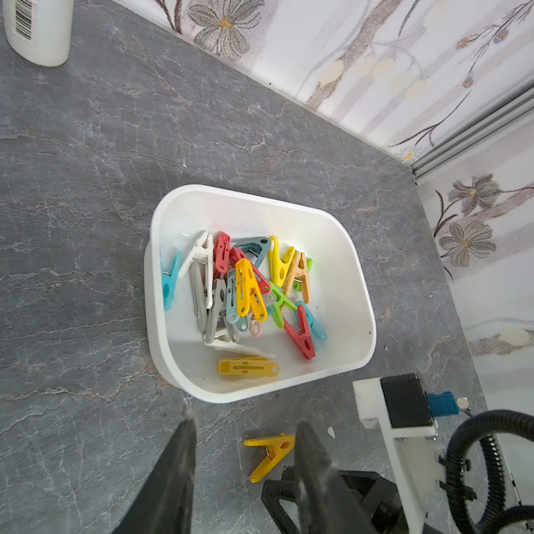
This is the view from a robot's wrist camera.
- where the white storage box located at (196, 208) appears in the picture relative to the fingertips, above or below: Above.
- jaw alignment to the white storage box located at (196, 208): Left: 4.3 centimetres, then up: 0.7 centimetres.
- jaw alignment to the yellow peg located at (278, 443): Right: 3.3 centimetres, then down: 17.5 centimetres.
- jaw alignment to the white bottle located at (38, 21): Left: 16.9 centimetres, then up: 14.5 centimetres.
